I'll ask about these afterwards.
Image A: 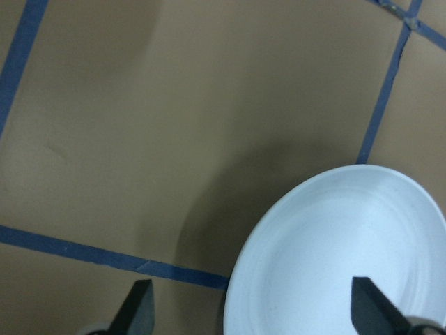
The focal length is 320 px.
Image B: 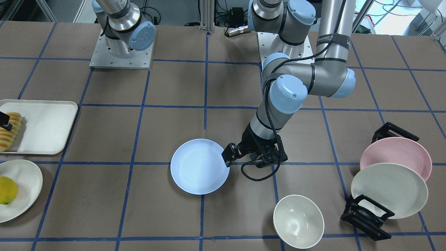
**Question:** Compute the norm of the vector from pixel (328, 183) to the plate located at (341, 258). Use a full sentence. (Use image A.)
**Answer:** Going straight from pixel (328, 183) to the plate located at (341, 258) covers 71 millimetres.

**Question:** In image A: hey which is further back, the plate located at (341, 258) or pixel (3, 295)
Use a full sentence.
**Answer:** Of the plate located at (341, 258) and pixel (3, 295), the one sitting further away is the plate located at (341, 258).

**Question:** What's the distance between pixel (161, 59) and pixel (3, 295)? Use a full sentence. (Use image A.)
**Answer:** A string stretched from pixel (161, 59) to pixel (3, 295) would measure 201 millimetres.

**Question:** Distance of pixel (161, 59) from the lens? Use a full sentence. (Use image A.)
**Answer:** As far as I can tell, pixel (161, 59) is 238 millimetres from the camera.

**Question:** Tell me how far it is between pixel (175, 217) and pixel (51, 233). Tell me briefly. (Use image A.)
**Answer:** The Euclidean distance from pixel (175, 217) to pixel (51, 233) measures 87 millimetres.

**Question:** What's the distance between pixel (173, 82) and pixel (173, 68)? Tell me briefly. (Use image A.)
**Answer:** The distance from pixel (173, 82) to pixel (173, 68) is 10 millimetres.

